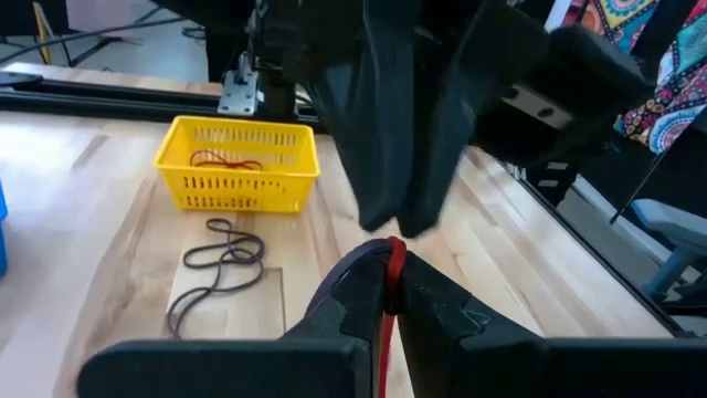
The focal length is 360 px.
Checking: how far is the spot at (230,223) from my camera right now?

35.3 cm

Checking: how far is the spot at (449,264) from my camera right now?

36.5 cm

Checking: how far is the spot at (225,163) from my camera right now?

42.6 cm

Checking: how far is the spot at (268,285) from my camera right now?

30.0 cm

Checking: how far is the spot at (196,303) from my camera right now?

27.4 cm

Checking: how far is the spot at (608,173) from my camera right now?

231.2 cm

Can you estimate how far the spot at (196,303) is from the spot at (268,285)?

5.7 cm

